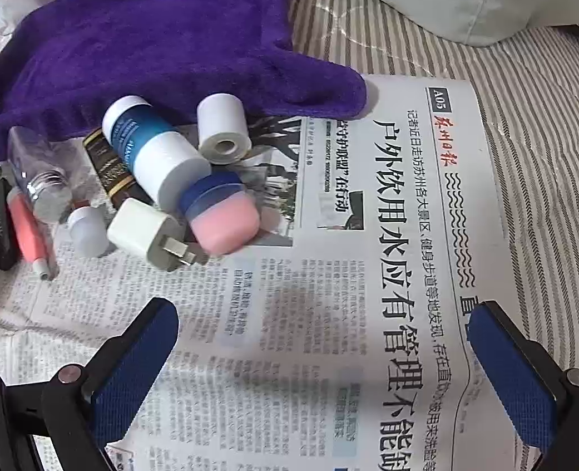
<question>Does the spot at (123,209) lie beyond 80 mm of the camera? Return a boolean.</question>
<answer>true</answer>
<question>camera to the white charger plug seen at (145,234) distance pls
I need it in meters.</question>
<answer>Somewhere near 0.153 m.</answer>
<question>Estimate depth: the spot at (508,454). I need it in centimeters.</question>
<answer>About 11.8 cm.</answer>
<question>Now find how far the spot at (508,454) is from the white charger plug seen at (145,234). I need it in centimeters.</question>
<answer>Close to 20.9 cm.</answer>
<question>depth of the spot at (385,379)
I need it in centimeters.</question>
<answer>Somewhere near 13.0 cm.</answer>
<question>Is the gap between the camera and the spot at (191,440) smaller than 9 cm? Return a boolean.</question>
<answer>false</answer>
